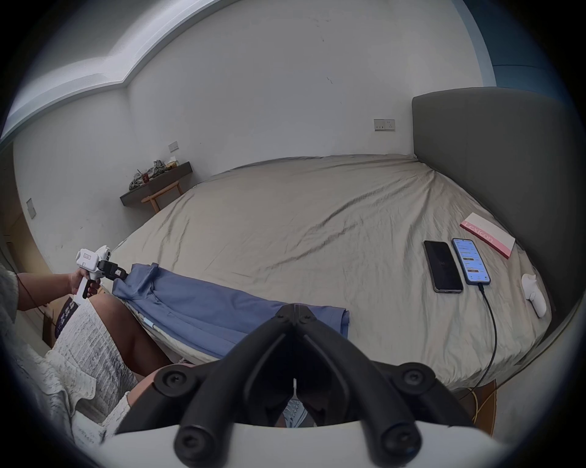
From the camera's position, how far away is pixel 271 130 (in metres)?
1.321

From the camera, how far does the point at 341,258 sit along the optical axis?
39.4 centimetres

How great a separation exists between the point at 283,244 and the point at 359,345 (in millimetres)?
322

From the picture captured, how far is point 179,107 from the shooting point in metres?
1.269

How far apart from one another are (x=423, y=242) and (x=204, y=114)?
1.944 metres

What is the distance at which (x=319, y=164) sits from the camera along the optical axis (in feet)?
3.682

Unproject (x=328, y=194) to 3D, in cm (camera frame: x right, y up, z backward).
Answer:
(14.7, 16.5, -69.5)

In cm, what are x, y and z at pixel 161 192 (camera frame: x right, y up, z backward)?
(-116.4, 36.9, -123.1)

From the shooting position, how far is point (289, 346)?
0.076 meters

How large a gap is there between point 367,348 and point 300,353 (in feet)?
0.719

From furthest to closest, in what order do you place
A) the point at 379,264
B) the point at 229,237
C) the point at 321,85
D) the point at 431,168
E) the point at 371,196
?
the point at 321,85 > the point at 431,168 > the point at 371,196 > the point at 229,237 > the point at 379,264

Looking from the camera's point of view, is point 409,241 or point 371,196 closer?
point 409,241

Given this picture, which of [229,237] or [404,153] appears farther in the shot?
[404,153]

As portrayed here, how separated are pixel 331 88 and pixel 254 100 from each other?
64.6cm

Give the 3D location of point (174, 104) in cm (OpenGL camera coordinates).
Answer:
(-129.6, 141.5, -124.8)

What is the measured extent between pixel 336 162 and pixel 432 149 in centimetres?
67.5

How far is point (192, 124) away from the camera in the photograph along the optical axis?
1.385 m

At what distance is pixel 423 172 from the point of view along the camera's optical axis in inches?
30.06

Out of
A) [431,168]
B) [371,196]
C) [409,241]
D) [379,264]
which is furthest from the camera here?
[431,168]

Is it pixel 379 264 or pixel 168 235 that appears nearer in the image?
pixel 379 264

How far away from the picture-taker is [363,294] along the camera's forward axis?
0.994 ft

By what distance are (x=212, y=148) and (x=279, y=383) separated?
6.303 feet

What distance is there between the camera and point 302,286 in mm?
349
